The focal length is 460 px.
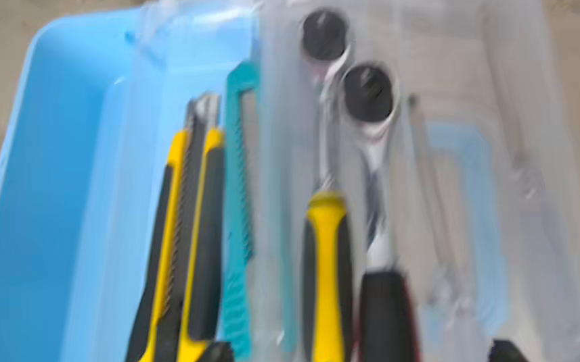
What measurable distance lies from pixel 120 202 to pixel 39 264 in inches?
2.33

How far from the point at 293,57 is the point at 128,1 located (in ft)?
0.859

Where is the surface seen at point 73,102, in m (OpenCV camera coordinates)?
(-0.150, -0.055, 0.349)

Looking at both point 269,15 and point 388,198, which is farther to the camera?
point 269,15

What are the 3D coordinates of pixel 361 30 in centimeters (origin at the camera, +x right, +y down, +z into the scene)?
(3.4, -6.7, 20.8)

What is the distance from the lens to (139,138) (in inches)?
14.45

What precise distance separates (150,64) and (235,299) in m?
0.209

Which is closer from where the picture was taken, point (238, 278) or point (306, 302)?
point (306, 302)

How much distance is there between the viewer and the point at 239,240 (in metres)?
0.232

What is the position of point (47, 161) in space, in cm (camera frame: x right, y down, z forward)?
(-15.5, -1.5, 32.9)

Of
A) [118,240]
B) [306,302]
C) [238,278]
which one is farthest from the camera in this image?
[118,240]

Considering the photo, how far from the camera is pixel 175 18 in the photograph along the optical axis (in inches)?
10.99

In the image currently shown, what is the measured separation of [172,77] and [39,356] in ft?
0.626

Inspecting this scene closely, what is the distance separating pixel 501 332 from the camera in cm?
26.3

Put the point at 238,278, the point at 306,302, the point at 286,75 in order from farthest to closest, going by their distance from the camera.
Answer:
the point at 238,278, the point at 286,75, the point at 306,302

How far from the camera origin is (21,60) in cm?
42.5

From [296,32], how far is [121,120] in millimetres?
209

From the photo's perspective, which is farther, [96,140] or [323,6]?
[96,140]

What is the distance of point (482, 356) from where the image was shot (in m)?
0.164

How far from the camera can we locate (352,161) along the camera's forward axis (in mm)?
193

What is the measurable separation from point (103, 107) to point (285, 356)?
25.2 centimetres

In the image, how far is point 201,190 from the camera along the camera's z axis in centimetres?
24.4

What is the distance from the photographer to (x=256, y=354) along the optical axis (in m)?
0.214
